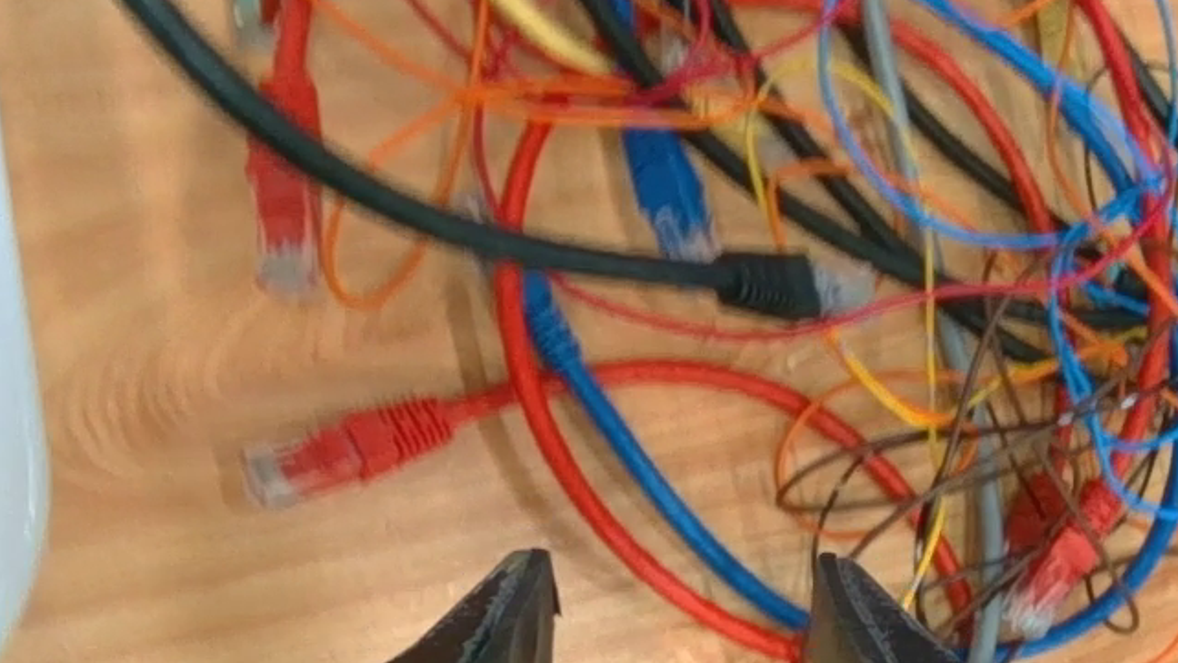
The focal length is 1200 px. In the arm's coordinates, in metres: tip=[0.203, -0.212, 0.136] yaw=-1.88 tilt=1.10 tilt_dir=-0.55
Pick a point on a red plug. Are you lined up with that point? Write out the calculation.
Red plug: pixel (355, 449)
Spot straight below the gripper: (438, 612)
Error right in the picture ≈ -0.022 m
Error up in the picture ≈ 0.033 m
Picture right, in the arm's axes = (cos(yaw), sin(yaw)) = (cos(-1.88), sin(-1.88)) = (-0.304, -0.953)
Picture up, in the arm's axes = (-sin(yaw), cos(yaw)) = (0.953, -0.304)
Move = error right × picture right + error up × picture up = -0.022 × (-0.304, -0.953) + 0.033 × (0.953, -0.304) = (0.038, 0.011) m
Goal = tip + move = (0.203, -0.212) + (0.038, 0.011) = (0.241, -0.201) m
Distance to move = √(0.038² + 0.011²) = 0.040 m
Lined up (within 0.02 m)? 0.040 ≥ 0.02, so no
